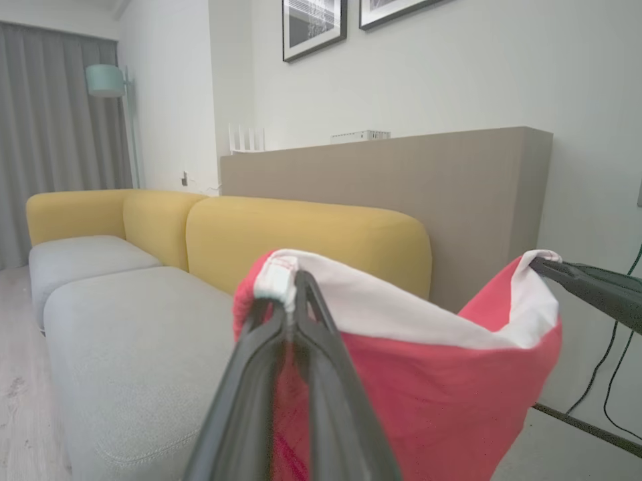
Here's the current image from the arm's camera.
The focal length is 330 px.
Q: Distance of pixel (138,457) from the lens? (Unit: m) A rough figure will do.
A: about 0.48 metres
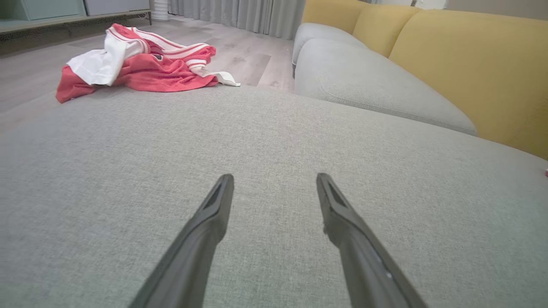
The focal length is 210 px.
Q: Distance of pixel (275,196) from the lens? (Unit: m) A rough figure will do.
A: about 0.21 metres
